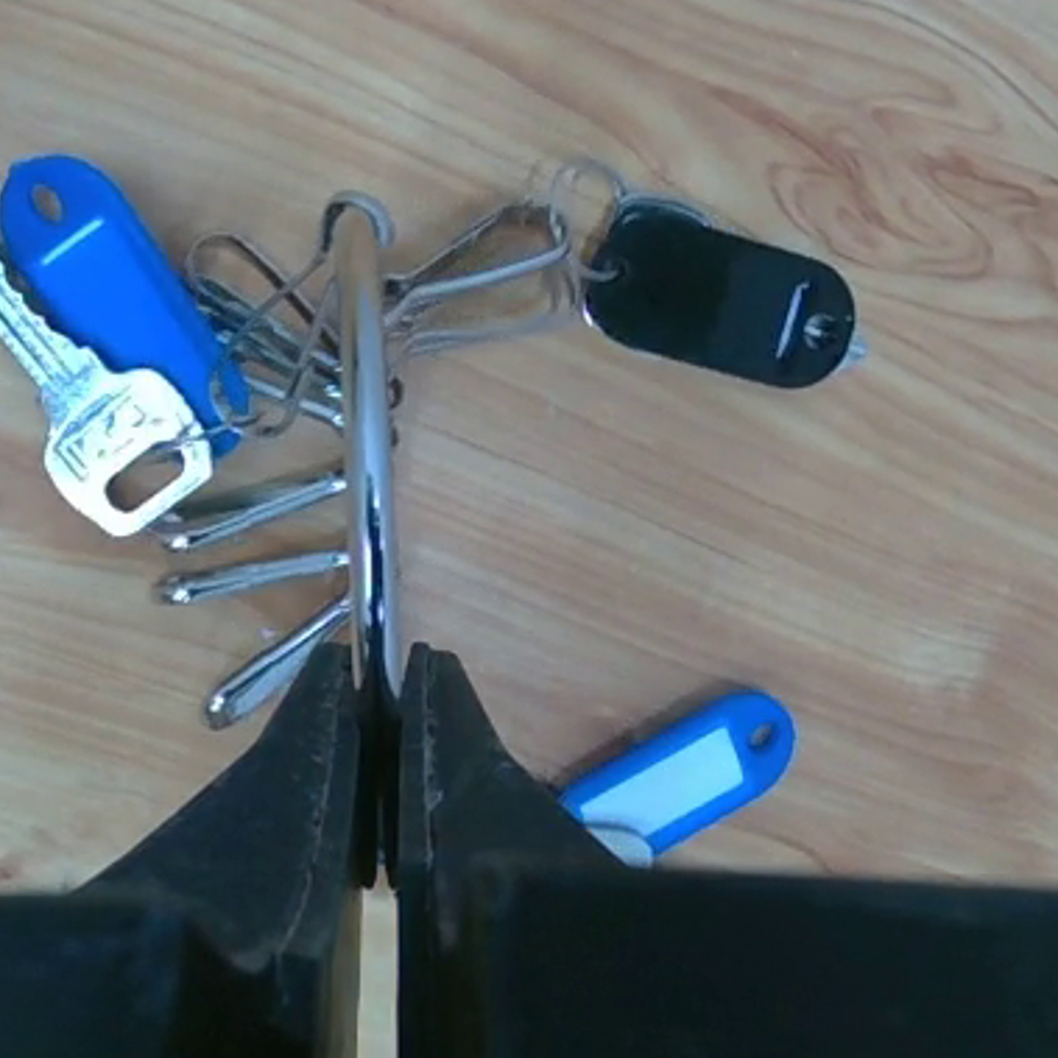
Q: If the arm was aimed at the blue-tagged key near (90, 261) but stopped at the black tag near (707, 300), on which side of its target did it miss, right or left?
A: right
Q: Compared with the blue-tagged key near (90, 261), which side edge of the frame is the black tag near (707, 300) farther from, left or right?
A: left
